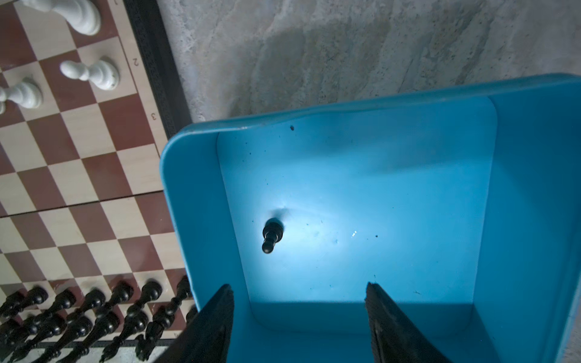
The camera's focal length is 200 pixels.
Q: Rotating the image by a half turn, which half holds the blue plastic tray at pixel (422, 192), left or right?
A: left
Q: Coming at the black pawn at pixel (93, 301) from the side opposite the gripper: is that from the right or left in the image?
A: left
